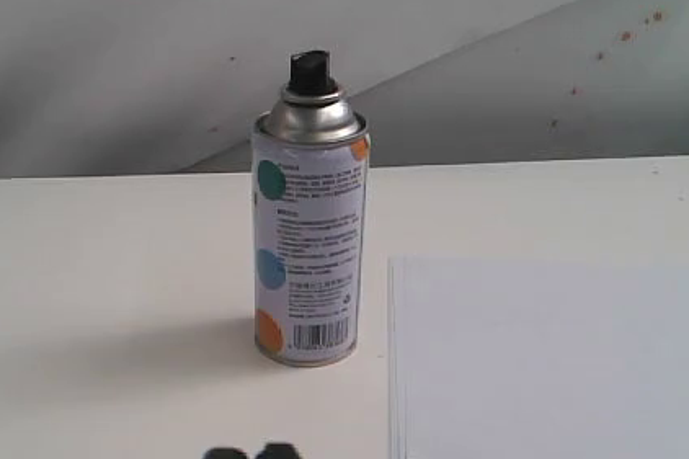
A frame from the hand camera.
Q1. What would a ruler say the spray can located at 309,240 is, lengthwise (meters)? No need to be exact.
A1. 0.17

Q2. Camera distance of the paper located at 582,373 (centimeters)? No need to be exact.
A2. 44

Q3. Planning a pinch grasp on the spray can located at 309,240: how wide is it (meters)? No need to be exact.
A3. 0.06

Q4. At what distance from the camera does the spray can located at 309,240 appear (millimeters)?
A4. 410

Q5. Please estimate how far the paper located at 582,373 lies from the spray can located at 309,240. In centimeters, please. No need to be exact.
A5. 17

